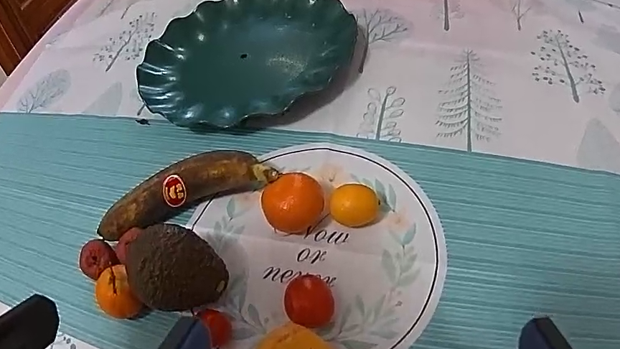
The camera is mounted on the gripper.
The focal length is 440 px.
Q: Which side, right or left, should the arm veer to deliberately nudge the brown banana near (205, 175)?
A: left
Q: If something struck the avocado near (174, 269) on its right as seen in the photo, would the avocado near (174, 269) move toward the middle or the edge of the frame?
A: the edge
Q: Would cropping away the right half of this picture keep the avocado near (174, 269) in view?
A: yes
